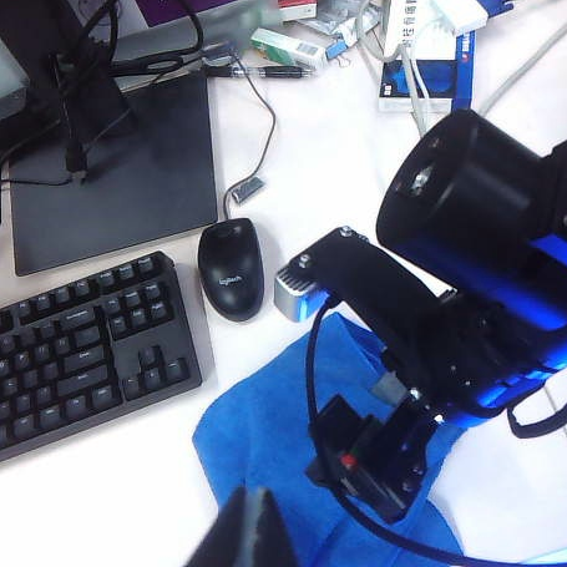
Grasp planning: width of the mouse (centimeters)? Round it. Format: JSON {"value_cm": 6}
What is the depth value of the rag (centimeters)? Round it. Format: JSON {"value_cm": 46}
How far is the dark mat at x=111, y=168 from me, looking through this camera (centimeters)? Round it. Format: JSON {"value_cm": 64}
